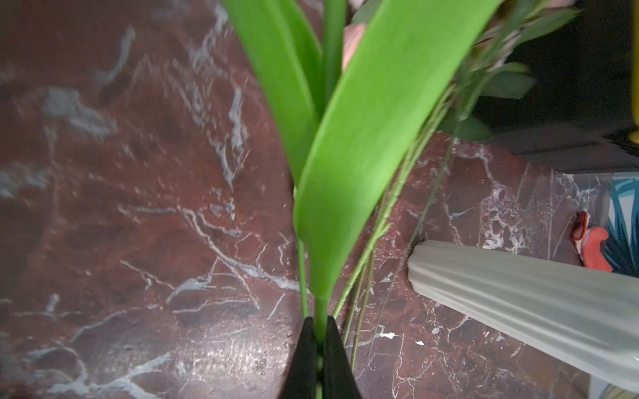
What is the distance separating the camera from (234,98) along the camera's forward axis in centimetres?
16.3

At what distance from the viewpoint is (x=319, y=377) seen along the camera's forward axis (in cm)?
7.4

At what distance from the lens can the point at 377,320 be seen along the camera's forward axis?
228 millimetres

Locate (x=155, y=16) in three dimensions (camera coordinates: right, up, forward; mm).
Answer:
(-103, 108, 141)

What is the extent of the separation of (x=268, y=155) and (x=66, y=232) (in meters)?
0.124

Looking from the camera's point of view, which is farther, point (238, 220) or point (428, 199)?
point (428, 199)

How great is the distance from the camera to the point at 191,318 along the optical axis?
0.153 meters

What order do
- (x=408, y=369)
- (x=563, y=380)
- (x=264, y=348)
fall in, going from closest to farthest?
1. (x=264, y=348)
2. (x=408, y=369)
3. (x=563, y=380)

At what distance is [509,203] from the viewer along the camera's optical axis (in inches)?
13.56

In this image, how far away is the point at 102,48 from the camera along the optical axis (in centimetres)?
13.0

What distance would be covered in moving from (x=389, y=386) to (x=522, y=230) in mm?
320

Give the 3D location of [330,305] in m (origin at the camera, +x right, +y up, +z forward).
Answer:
(0.011, -0.091, 0.203)

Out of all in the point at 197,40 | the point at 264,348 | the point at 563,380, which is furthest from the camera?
the point at 563,380

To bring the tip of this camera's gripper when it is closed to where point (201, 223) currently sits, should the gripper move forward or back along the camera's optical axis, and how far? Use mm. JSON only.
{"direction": "forward", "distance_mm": 59}

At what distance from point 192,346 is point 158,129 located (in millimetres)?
138

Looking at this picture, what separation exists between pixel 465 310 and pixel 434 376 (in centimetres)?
12.8

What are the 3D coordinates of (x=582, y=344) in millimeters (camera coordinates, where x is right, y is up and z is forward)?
(156, -82, 132)

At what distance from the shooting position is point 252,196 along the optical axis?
170 mm

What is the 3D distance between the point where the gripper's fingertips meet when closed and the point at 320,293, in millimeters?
29

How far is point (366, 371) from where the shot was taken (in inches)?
8.78

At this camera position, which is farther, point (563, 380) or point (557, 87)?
point (563, 380)

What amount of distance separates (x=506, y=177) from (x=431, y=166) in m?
0.169

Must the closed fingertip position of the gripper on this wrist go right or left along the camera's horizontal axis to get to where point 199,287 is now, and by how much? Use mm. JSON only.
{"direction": "left", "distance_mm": 83}

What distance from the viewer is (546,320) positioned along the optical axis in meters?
0.146

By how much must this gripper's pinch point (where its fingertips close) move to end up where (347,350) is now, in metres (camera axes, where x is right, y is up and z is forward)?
(0.027, -0.085, 0.116)

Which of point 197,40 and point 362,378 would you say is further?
point 362,378

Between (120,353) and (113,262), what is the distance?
5.3 centimetres
